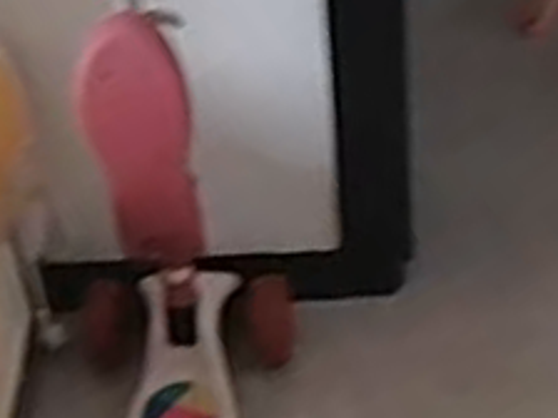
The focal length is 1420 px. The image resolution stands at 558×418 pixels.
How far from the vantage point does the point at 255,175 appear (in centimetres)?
176.9

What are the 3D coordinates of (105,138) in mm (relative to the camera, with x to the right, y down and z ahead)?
(-173, -71, 1412)

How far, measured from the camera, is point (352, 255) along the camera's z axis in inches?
73.52

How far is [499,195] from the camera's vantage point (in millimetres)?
2021

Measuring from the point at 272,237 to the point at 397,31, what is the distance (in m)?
0.30

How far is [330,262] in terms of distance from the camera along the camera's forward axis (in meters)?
1.86

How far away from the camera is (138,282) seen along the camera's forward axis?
5.877 feet

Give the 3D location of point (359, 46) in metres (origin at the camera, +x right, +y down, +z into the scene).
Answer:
(0.095, -0.192, 1.694)

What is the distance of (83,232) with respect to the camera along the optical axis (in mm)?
1797

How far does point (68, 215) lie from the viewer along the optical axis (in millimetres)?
1780

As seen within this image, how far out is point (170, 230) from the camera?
5.040 feet

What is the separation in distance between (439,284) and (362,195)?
215 millimetres

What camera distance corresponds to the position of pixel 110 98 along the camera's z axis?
4.418ft

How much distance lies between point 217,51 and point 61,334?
418 millimetres

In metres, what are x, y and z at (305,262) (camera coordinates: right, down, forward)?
(0.033, 0.070, 1.844)
